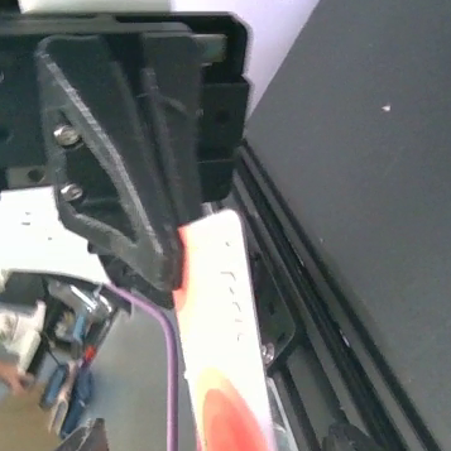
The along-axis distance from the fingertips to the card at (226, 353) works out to 1.8 cm.
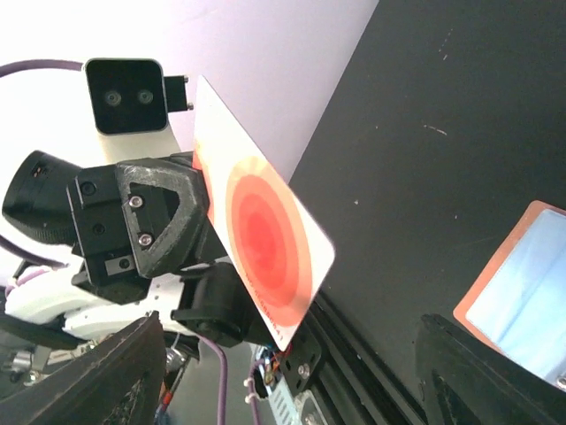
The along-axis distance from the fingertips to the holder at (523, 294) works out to 11.2 cm.
